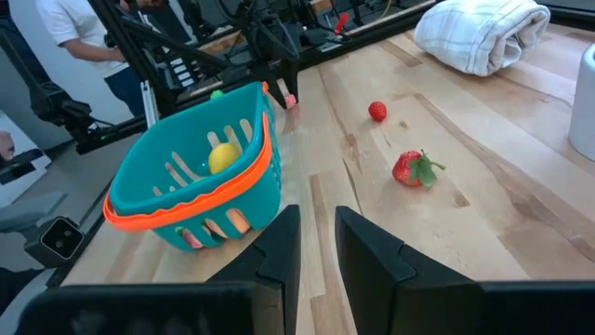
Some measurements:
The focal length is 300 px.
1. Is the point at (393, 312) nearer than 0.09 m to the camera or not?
Yes
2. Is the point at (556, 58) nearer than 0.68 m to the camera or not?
Yes
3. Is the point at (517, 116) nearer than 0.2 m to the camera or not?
No
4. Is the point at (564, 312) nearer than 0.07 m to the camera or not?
Yes
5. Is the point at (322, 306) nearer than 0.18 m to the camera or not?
No
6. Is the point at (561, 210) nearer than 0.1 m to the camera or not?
No
